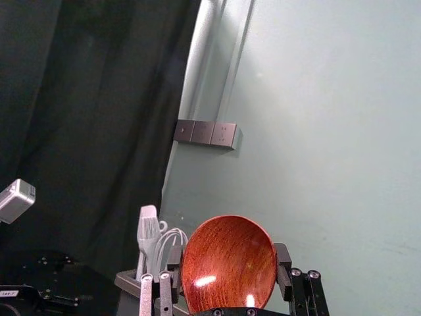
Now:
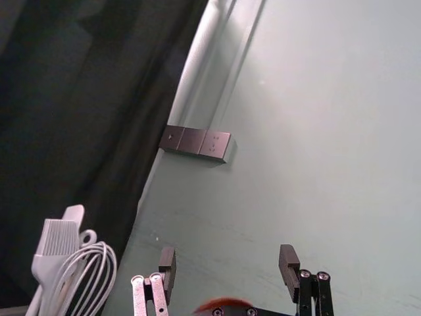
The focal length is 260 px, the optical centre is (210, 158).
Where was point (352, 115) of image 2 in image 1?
[339, 100]
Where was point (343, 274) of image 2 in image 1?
[336, 232]
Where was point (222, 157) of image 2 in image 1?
[231, 145]
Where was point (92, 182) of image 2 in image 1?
[122, 176]
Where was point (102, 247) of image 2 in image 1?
[177, 231]
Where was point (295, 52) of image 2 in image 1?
[287, 44]
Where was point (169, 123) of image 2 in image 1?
[180, 117]
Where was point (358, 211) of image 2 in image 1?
[346, 182]
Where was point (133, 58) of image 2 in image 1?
[143, 64]
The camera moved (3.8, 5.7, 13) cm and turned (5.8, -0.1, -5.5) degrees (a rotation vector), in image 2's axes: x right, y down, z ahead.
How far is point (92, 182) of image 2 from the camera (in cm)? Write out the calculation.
In image 1: (122, 176)
Lens distortion: small
With the camera's turn undone = (122, 176) rotated by (-5.8, 0.1, 5.5) degrees = (119, 194)
Parallax in x = 119 - 92 = 27 px
Pixels from centre = 119 - 210 = -91 px
Depth = (focal length · move right - pixels from centre · move ahead) / parallax = (260 · 3.8 - (-91) · 13) / 27 = (988 - (-1183)) / 27 = 2171 / 27 = 80.4 cm
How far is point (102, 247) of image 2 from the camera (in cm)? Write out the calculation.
In image 1: (177, 231)
Lens distortion: small
With the camera's turn undone = (177, 231) rotated by (-5.8, 0.1, 5.5) degrees = (168, 257)
Parallax in x = 168 - 102 = 66 px
Pixels from centre = 168 - 210 = -42 px
Depth = (focal length · move right - pixels from centre · move ahead) / parallax = (260 · 3.8 - (-42) · 13) / 66 = (988 - (-546)) / 66 = 1534 / 66 = 23.2 cm
